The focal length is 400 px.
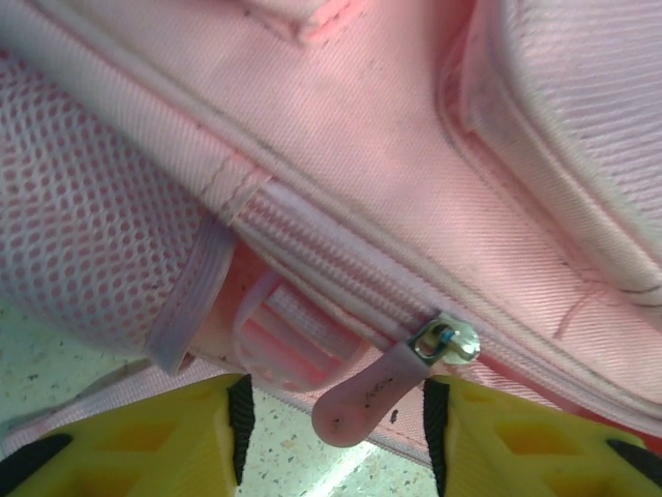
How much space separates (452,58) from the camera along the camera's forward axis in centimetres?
8.6

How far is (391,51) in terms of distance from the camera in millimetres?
85

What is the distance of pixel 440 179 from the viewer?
0.09 m

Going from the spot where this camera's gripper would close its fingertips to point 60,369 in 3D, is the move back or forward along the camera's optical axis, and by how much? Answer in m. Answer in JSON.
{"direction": "forward", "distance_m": 0.047}

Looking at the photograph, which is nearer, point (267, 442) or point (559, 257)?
point (559, 257)

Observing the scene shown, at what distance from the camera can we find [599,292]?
0.304 ft

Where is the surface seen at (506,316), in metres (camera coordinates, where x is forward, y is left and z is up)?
(0.086, -0.038, -0.015)

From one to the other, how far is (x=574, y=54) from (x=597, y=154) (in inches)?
0.81

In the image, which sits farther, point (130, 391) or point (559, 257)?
point (130, 391)

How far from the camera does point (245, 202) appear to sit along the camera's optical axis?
0.248 feet

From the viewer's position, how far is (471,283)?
0.277ft

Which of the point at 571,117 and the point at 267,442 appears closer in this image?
the point at 571,117

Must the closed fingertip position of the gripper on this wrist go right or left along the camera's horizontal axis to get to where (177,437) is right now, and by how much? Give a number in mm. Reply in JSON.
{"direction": "left", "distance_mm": 26}

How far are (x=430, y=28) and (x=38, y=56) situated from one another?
0.252 feet

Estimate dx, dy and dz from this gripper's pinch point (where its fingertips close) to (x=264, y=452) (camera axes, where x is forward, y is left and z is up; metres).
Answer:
(0.067, 0.028, -0.048)

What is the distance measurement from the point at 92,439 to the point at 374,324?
0.05 meters

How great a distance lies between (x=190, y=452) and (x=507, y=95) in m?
0.09

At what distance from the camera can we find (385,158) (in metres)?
0.08

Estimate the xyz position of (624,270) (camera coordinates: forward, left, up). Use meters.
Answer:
(0.086, -0.063, -0.005)

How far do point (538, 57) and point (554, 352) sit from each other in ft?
0.20

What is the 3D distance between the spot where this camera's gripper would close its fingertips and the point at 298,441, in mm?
86

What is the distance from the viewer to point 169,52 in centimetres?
7.3

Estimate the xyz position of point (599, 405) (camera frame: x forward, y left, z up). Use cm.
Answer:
(9.3, -6.3, -3.7)

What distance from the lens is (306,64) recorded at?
79mm

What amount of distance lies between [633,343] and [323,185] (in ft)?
0.27
